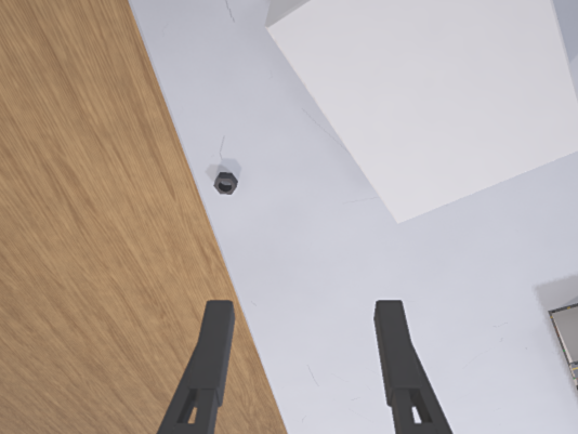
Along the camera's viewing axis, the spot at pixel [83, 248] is 1.509 meters out.
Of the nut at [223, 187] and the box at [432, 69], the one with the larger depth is the nut.
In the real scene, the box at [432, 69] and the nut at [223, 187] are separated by 0.118 meters, point to point.
